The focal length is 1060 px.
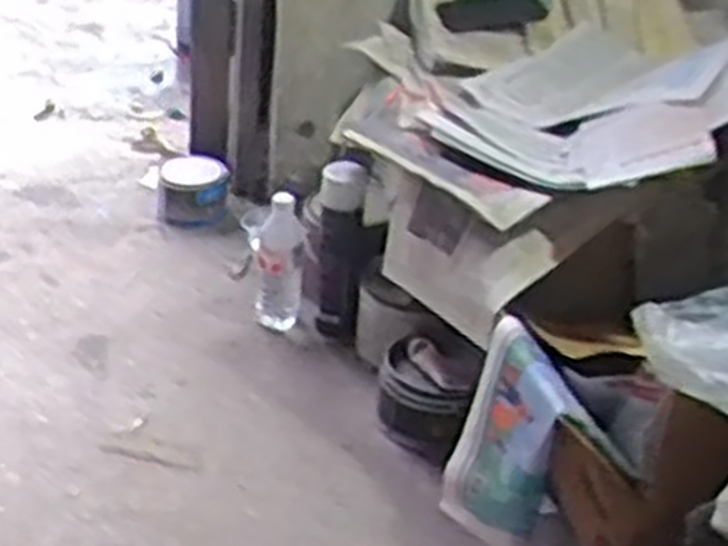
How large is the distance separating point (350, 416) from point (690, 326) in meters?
0.539

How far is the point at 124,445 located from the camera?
1.449m

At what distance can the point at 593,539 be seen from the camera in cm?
132.4

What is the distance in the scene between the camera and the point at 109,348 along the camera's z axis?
1.617m

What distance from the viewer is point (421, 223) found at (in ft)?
4.547

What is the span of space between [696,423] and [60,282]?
1049 mm

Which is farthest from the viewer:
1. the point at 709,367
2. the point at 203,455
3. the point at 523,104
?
the point at 523,104

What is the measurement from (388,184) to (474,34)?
0.374 metres

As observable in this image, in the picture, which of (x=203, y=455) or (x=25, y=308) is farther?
(x=25, y=308)

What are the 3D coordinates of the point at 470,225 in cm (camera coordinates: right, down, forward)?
(11.9, -5.4, 132.1)

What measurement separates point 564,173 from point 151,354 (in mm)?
650

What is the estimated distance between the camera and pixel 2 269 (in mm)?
1784

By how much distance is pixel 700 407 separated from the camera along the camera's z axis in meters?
1.127

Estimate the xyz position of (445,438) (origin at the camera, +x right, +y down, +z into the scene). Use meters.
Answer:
(0.104, 0.224, 1.474)

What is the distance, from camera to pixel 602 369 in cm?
126.6

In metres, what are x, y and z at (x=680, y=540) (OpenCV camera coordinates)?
(0.335, 0.295, 1.239)

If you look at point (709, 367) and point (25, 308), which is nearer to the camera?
point (709, 367)

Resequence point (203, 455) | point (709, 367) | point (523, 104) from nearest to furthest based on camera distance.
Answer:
1. point (709, 367)
2. point (203, 455)
3. point (523, 104)

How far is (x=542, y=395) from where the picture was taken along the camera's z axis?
116.7 cm

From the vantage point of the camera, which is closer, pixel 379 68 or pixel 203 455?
pixel 203 455

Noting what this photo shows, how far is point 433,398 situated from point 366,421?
119mm

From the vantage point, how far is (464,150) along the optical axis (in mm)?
1439

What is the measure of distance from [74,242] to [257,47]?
47.2 cm
